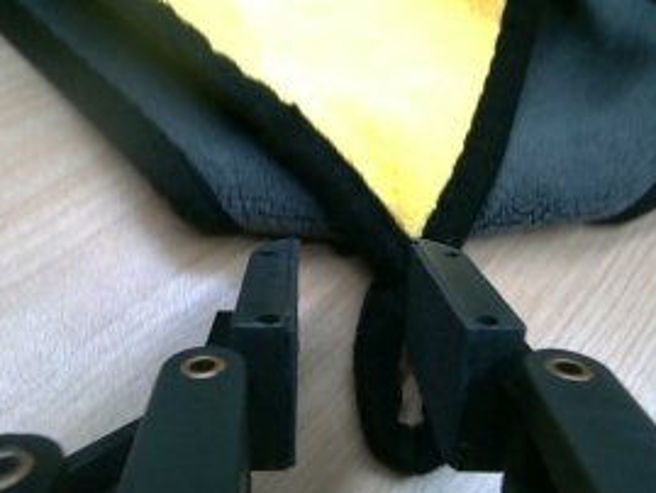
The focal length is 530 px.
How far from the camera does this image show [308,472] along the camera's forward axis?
10.1 centimetres

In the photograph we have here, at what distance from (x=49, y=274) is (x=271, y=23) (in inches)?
3.93

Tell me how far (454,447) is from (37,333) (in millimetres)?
80

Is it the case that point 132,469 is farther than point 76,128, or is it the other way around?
point 76,128

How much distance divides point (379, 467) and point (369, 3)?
0.142m

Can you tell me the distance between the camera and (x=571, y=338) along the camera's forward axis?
13.1cm

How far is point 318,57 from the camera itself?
156 mm

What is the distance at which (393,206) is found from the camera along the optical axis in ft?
0.383

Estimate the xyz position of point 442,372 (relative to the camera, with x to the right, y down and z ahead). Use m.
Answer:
(0.017, 0.019, 0.081)

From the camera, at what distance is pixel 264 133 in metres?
0.121

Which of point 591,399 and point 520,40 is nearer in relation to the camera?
point 591,399

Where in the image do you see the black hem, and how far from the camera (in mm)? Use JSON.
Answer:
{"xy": [381, 364], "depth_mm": 96}

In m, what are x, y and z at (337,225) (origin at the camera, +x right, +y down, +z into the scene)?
(0.002, -0.004, 0.112)

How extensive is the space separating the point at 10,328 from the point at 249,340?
0.195 feet

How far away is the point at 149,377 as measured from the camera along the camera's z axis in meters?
0.102

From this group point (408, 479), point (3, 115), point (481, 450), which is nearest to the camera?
point (481, 450)

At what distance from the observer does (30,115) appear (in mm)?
128

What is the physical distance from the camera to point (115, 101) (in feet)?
0.398
